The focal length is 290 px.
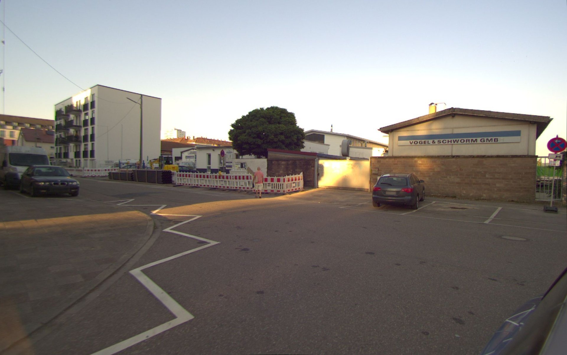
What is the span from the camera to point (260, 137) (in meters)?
27.0

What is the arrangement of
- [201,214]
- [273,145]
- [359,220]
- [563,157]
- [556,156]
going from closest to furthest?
[359,220], [201,214], [556,156], [563,157], [273,145]

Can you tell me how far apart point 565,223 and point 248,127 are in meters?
21.5

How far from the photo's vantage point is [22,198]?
1170 cm

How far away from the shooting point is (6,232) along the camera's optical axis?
19.6 ft

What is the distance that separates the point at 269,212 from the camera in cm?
984

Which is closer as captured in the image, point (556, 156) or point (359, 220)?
point (359, 220)

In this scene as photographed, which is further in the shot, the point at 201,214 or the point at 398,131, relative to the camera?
the point at 398,131

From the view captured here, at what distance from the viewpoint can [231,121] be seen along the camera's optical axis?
27109 millimetres

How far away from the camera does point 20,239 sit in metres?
5.59

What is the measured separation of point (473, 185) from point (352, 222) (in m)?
10.9

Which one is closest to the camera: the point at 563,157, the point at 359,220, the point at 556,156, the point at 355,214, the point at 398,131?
the point at 359,220

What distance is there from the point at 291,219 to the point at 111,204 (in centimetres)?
702

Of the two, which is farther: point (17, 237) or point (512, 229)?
point (512, 229)

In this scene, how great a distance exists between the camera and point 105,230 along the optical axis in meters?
6.66

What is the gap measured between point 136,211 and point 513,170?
670 inches

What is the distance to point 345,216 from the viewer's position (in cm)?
934

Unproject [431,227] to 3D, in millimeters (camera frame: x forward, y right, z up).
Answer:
(7681, 3977, -1341)

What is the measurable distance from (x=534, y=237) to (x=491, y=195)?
9812 millimetres

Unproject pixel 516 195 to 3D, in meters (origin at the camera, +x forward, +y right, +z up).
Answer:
(14.39, 11.65, -1.01)

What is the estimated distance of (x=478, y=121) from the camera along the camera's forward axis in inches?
617

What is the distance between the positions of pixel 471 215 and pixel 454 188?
6001 millimetres

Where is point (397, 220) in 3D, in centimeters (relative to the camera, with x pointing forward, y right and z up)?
(868, 349, -133)
